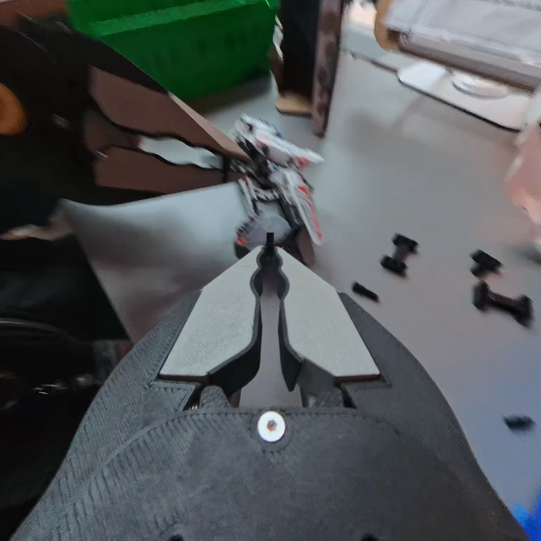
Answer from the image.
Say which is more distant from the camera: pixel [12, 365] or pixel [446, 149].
pixel [446, 149]
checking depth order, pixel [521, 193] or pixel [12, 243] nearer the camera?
pixel [521, 193]
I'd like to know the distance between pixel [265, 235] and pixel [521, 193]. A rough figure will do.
23 cm
